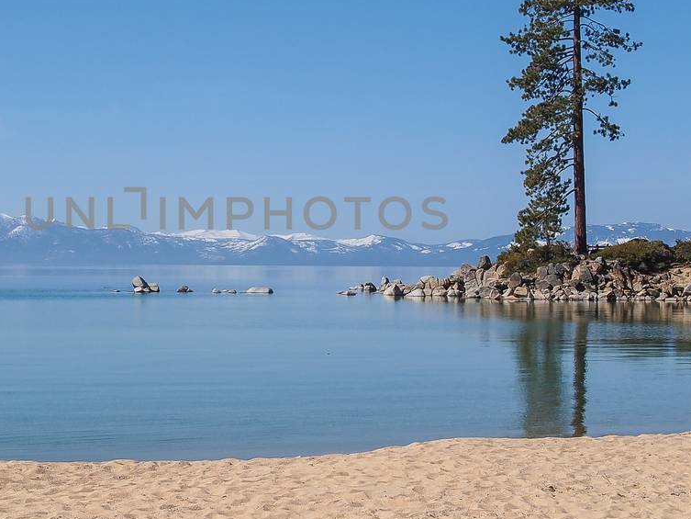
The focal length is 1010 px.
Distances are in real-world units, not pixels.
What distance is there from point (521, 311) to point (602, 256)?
13738 millimetres

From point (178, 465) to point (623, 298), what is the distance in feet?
165

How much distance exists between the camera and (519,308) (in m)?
57.0

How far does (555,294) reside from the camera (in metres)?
61.0

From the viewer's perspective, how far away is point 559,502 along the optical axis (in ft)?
36.8

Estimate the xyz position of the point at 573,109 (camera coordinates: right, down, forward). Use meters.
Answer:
(12.80, -8.53, 58.67)

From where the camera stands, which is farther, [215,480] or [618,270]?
[618,270]

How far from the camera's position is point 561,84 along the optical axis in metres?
59.9

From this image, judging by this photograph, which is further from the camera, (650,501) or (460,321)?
(460,321)

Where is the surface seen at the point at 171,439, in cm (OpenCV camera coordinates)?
(-288, 295, 1653)

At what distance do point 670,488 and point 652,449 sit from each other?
2831mm

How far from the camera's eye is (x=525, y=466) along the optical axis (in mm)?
13320

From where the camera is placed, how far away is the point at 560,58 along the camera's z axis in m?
59.7

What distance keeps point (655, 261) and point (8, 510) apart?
5874 cm

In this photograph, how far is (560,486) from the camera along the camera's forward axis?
39.5ft

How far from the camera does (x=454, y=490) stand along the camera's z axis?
11.7 m

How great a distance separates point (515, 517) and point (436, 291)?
61.1m

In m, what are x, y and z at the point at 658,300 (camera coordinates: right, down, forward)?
(17.74, 2.29, 60.50)

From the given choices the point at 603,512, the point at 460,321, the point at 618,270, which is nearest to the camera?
the point at 603,512

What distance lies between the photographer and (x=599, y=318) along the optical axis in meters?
47.0

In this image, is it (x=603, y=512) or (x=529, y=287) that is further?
(x=529, y=287)

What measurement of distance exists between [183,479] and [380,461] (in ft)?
8.74

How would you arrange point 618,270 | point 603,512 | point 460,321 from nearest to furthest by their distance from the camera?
1. point 603,512
2. point 460,321
3. point 618,270
